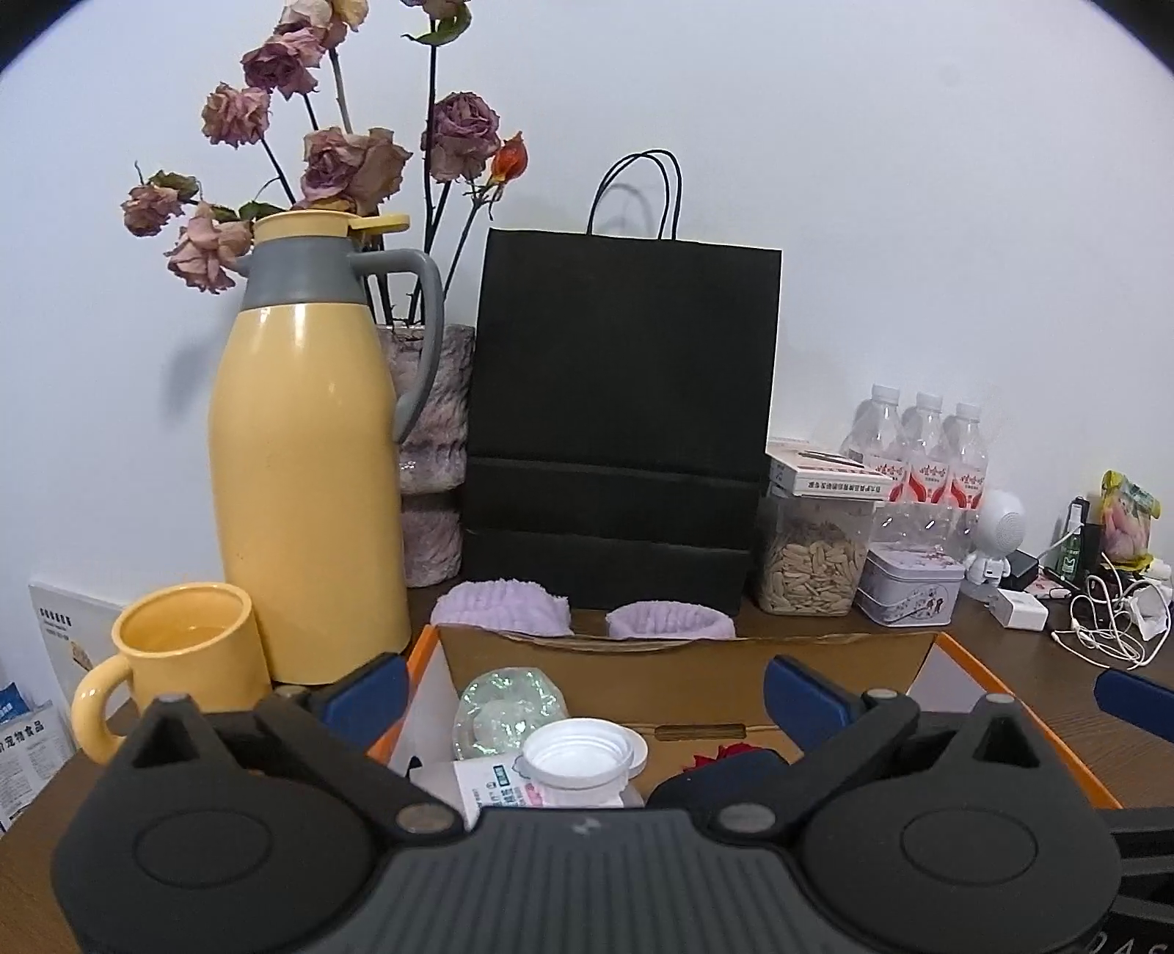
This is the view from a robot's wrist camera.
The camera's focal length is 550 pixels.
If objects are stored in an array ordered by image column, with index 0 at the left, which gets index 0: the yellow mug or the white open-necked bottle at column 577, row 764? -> the yellow mug
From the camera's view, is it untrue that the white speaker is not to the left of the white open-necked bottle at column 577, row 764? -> no
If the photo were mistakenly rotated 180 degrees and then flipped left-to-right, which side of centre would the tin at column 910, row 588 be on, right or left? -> right
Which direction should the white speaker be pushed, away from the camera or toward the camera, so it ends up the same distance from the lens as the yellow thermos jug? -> toward the camera
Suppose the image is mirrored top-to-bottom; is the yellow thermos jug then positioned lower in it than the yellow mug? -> yes
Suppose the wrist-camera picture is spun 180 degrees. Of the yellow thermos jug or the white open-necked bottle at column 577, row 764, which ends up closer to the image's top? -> the white open-necked bottle
